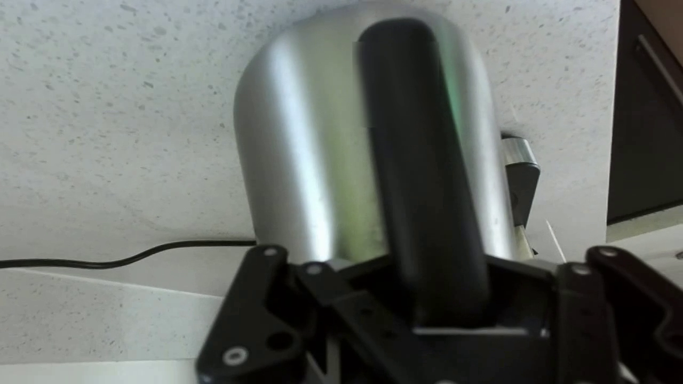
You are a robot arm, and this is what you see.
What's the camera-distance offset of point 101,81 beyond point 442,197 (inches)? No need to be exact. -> approx. 4 in
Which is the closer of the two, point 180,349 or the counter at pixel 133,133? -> the counter at pixel 133,133
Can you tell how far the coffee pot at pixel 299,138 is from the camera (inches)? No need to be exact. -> approx. 7 in
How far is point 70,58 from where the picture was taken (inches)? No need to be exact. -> approx. 8 in
